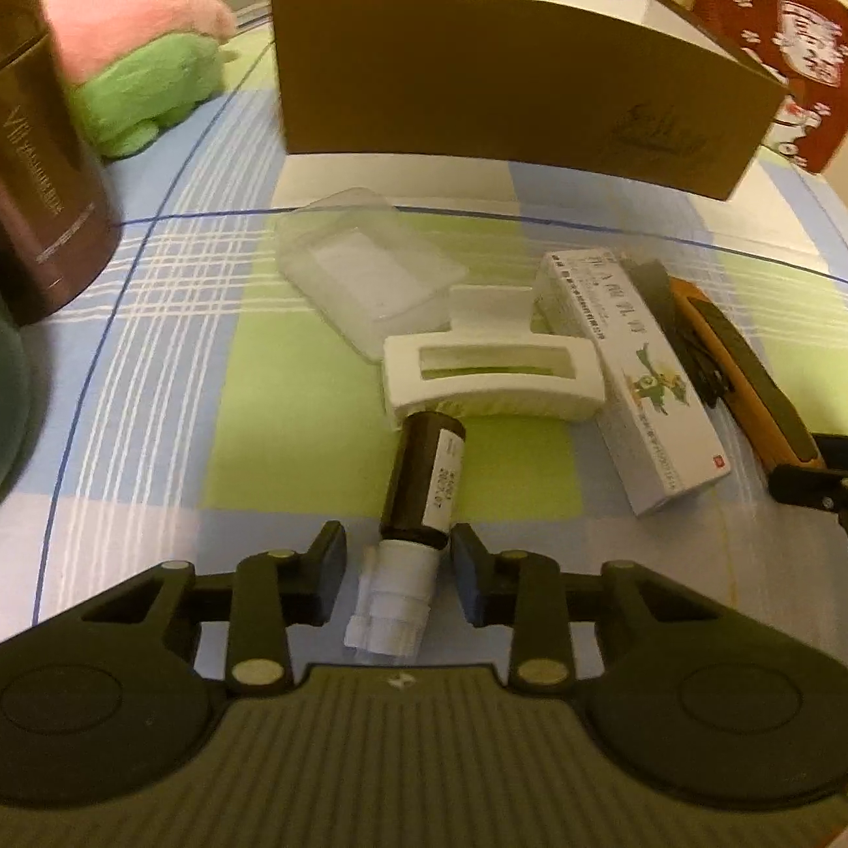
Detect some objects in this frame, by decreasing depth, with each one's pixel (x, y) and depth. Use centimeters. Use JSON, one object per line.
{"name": "clear plastic container", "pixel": [352, 254], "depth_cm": 23.7}
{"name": "brown cardboard box", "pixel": [660, 100], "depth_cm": 22.7}
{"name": "pink green plush toy", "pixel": [134, 70], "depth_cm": 21.7}
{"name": "white medicine box", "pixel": [663, 445], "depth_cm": 16.5}

